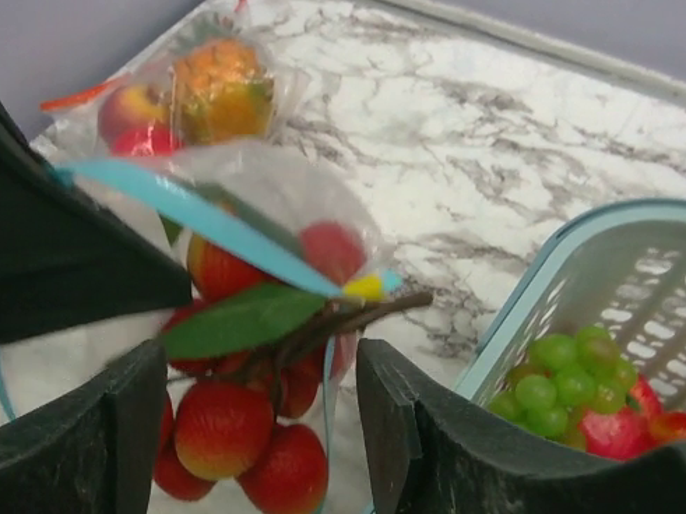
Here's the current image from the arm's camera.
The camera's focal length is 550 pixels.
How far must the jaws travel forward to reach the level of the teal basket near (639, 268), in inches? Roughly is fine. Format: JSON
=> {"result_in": 4}
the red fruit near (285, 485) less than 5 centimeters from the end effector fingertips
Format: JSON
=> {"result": false}
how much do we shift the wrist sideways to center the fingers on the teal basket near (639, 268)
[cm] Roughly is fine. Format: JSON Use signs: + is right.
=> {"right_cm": 19}
